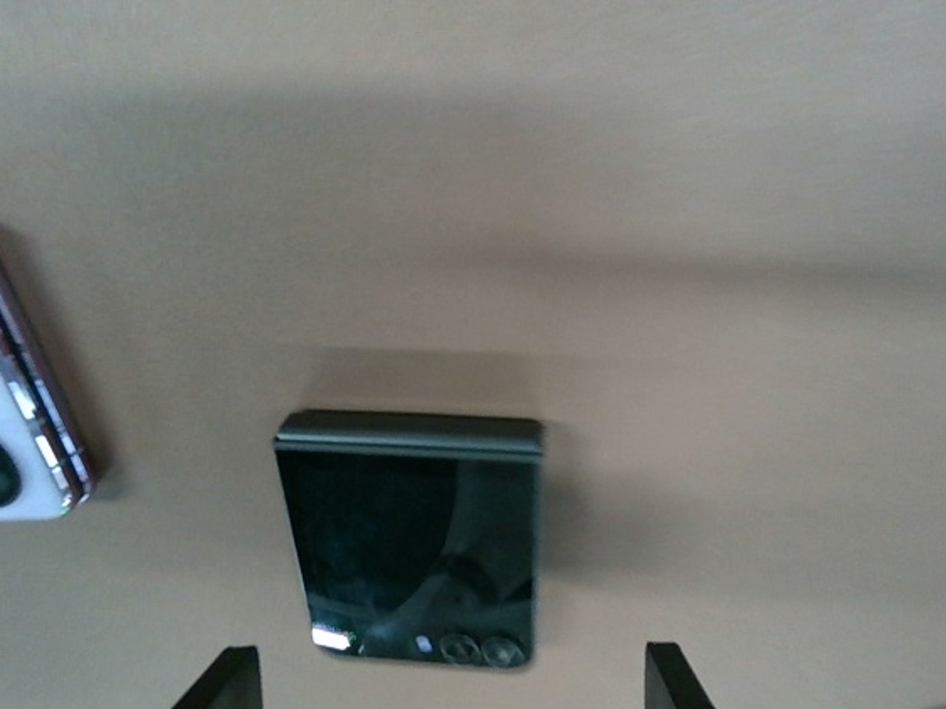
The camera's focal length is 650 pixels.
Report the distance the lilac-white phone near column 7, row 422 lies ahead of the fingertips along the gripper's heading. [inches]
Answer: 0.5 inches
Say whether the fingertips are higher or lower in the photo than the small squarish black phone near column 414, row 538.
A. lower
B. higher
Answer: A. lower
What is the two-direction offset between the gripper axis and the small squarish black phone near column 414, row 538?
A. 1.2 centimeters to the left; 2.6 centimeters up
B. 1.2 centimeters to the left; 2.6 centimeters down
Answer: A. 1.2 centimeters to the left; 2.6 centimeters up
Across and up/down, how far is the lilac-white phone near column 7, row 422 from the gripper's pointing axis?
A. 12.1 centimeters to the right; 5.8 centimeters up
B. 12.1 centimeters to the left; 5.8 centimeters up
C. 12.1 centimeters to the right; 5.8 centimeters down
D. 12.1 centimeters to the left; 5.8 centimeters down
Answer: B. 12.1 centimeters to the left; 5.8 centimeters up
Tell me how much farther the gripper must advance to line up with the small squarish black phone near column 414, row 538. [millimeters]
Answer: 15 millimeters
